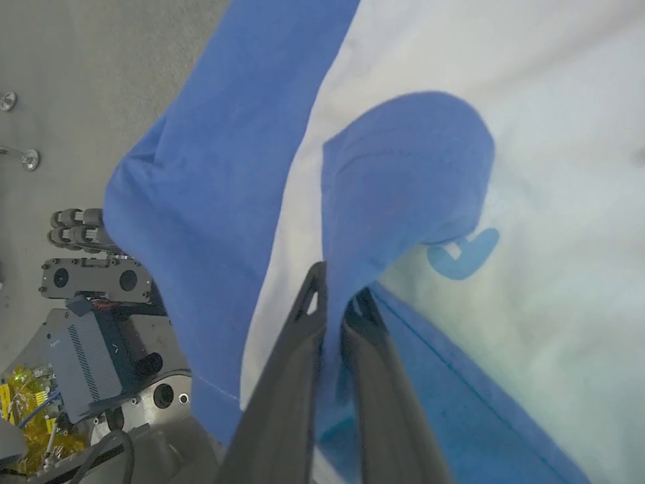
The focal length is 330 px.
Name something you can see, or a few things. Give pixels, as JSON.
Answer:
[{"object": "light-blue lettering", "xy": [467, 253]}, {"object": "blue sleeve", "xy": [401, 169]}]

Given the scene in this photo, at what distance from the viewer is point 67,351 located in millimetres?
396

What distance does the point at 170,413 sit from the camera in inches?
14.81

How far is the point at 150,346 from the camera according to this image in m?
0.40

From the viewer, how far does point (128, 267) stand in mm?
390

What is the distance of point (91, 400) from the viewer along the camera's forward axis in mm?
374
